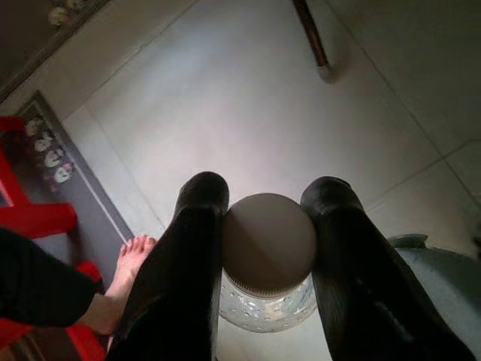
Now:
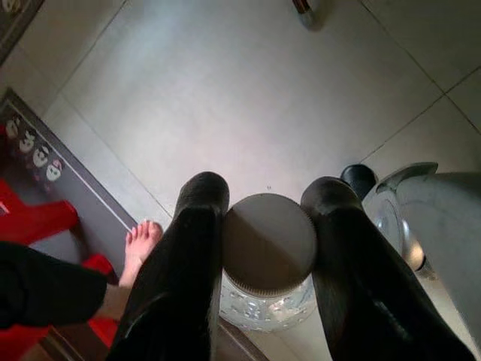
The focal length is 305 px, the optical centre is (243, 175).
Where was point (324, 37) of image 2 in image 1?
[337, 90]
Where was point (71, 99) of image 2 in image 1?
[94, 109]
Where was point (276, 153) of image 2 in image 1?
[279, 189]
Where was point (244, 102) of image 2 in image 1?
[256, 137]
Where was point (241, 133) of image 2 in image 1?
[249, 165]
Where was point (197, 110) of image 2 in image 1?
[210, 138]
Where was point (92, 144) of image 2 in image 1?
[105, 153]
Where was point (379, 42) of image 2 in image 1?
[387, 101]
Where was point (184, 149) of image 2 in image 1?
[192, 171]
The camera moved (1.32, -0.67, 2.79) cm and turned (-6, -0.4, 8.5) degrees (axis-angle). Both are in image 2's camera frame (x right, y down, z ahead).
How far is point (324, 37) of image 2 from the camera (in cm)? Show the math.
Same point in image 1: (337, 90)
Lens distortion: small
Corrected for the turn = (337, 90) rotated by (6, 0.4, -8.5) degrees = (326, 40)
Shift in y = 40 - 37 = 3 px, too small to triangulate
Estimated depth ≈ 57.8 cm
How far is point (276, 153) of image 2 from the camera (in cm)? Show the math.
Same point in image 1: (279, 189)
Lens distortion: small
Corrected for the turn = (279, 189) rotated by (6, 0.4, -8.5) degrees = (281, 151)
Shift in x = 281 - 276 = 5 px, too small to triangulate
Estimated depth ≈ 64.2 cm
